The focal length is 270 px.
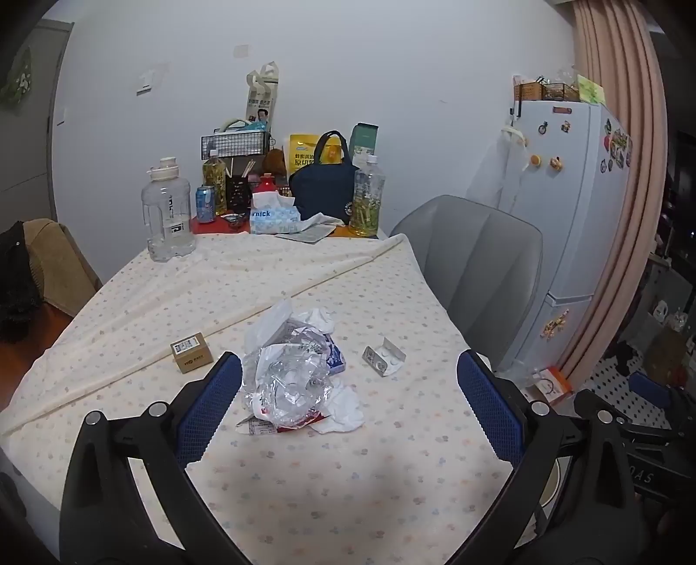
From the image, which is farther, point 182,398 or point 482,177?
point 482,177

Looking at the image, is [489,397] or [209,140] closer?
[489,397]

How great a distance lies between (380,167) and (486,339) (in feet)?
2.694

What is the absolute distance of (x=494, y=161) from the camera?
3.549 ft

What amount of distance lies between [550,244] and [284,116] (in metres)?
1.220

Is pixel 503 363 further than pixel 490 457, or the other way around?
pixel 503 363

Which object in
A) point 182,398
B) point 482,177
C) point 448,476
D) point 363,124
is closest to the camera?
point 182,398

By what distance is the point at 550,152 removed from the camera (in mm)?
799

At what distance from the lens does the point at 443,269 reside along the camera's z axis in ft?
2.464

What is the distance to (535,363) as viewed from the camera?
1.066 metres

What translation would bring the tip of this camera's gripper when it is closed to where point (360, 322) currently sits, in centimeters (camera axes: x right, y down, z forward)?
(1.9, 3.1, 27.0)

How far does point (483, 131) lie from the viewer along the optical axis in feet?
3.369

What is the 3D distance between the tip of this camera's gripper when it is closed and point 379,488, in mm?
160

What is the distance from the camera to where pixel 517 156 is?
98.0 centimetres

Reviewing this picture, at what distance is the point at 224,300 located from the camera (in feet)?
1.322

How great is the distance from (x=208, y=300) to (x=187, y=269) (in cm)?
9.5

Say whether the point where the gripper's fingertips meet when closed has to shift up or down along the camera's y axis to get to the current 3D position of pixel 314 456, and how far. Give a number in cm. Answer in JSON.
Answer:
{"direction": "down", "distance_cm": 12.9}

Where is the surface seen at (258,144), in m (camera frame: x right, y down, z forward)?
(-0.327, -0.488, 0.846)

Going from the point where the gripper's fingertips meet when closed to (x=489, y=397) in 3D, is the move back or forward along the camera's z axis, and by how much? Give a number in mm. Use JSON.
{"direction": "back", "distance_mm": 57}

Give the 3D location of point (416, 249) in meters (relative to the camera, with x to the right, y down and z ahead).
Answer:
(0.205, -0.087, 0.780)

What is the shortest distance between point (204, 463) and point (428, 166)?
1249 mm

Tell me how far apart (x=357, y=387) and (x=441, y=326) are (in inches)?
7.45

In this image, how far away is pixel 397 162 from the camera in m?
1.076

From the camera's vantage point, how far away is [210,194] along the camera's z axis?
0.710 meters

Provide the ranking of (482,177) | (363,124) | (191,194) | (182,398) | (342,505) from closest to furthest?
1. (182,398)
2. (342,505)
3. (363,124)
4. (191,194)
5. (482,177)

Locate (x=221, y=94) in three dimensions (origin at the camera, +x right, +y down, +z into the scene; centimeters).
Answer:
(-52.4, -76.1, 81.8)

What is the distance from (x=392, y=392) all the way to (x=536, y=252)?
50.8 centimetres
